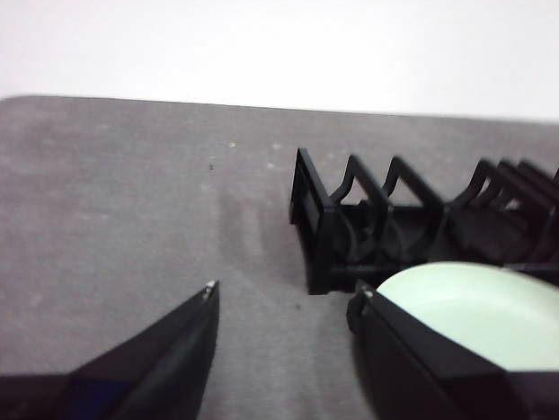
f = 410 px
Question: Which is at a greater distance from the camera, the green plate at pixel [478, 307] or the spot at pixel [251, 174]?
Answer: the spot at pixel [251, 174]

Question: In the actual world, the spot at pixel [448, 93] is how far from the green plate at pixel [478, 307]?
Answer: 61.0 centimetres

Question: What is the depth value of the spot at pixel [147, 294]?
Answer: 30.8 centimetres

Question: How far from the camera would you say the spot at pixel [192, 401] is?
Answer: 10.3 centimetres

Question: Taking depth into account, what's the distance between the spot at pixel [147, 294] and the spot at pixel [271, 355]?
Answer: 10.6 centimetres

